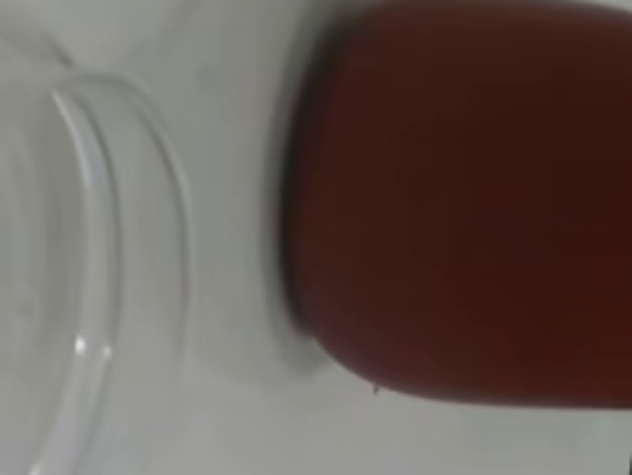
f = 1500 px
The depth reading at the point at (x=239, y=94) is 287 mm.
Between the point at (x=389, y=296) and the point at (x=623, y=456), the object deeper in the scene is the point at (x=623, y=456).
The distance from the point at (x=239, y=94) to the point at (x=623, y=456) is 602 mm.
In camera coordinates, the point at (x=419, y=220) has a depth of 293 mm.
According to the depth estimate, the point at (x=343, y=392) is 366 mm from the camera.
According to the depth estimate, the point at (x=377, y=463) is 399 mm from the camera.
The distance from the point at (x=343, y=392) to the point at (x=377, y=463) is 41 mm.
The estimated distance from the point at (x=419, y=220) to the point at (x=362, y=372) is 43 mm.
